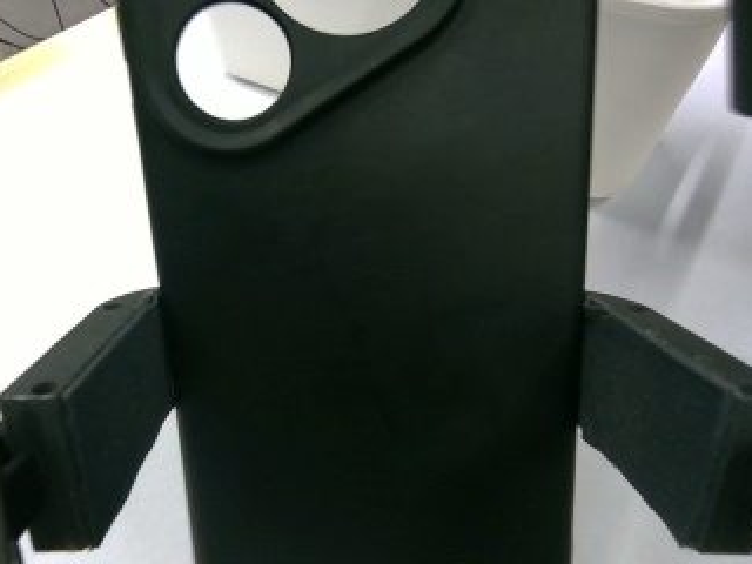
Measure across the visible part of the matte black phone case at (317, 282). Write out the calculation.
Physical span ≈ 7.1 cm
Endpoints: (160, 282), (581, 282)
Span in pixels = 581 − 160 = 421 px
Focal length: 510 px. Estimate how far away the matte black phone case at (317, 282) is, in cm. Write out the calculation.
Distance = focal length × physical span / span in pixels = 510 × 7.1 / 421 = 8.6 cm
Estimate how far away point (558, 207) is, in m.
0.081
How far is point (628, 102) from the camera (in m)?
0.204
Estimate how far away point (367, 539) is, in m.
0.094
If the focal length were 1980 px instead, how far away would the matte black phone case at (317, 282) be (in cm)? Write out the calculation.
Distance = focal length × physical span / span in pixels = 1980 × 7.1 / 421 = 33.4 cm
